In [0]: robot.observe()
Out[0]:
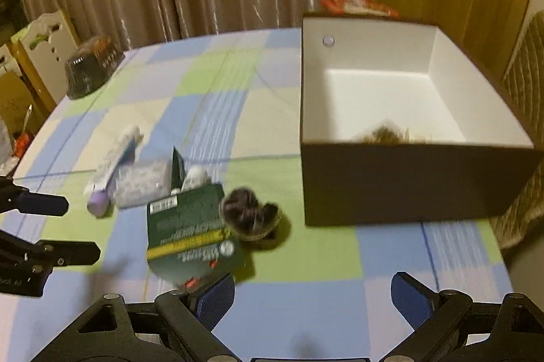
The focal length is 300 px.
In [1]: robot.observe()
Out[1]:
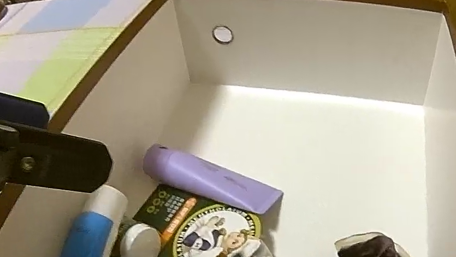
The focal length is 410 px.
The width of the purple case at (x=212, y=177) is 27 mm.
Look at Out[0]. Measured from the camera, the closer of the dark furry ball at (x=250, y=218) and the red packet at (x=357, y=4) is the dark furry ball.
